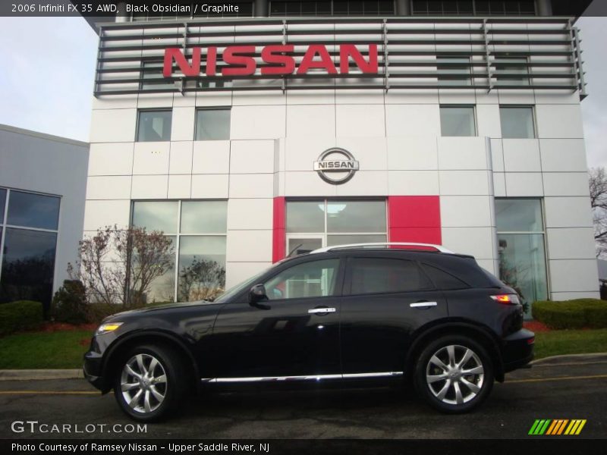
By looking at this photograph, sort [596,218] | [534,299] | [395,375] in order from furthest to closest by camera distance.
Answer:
[596,218]
[534,299]
[395,375]

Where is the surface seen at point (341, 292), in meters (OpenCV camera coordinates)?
(0.39, 0.67, 4.65)

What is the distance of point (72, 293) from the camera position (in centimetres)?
1112

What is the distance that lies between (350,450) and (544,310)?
30.1ft

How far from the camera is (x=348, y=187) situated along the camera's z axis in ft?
41.0

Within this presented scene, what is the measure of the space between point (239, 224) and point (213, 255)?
1.16 meters

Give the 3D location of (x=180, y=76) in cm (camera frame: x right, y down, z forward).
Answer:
(-367, -451, 1352)

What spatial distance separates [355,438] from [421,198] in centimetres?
938

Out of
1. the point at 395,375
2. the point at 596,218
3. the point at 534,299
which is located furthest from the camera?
the point at 596,218

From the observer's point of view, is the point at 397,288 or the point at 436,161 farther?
the point at 436,161

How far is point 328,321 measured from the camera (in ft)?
14.6

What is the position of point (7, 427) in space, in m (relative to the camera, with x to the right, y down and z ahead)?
(-2.91, 1.97, 4.45)

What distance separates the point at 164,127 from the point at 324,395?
10736 millimetres

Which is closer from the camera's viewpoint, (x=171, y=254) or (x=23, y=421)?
(x=23, y=421)

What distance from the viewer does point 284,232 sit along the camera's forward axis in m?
12.4

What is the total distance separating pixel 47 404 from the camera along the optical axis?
5410 millimetres

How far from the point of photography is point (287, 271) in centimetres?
487

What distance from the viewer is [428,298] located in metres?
4.57

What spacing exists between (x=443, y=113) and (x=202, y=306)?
11.1 m

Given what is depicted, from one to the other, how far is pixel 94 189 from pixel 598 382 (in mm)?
12756

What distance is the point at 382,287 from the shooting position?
470 cm

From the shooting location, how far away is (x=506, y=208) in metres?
13.0

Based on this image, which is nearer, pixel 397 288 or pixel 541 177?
pixel 397 288
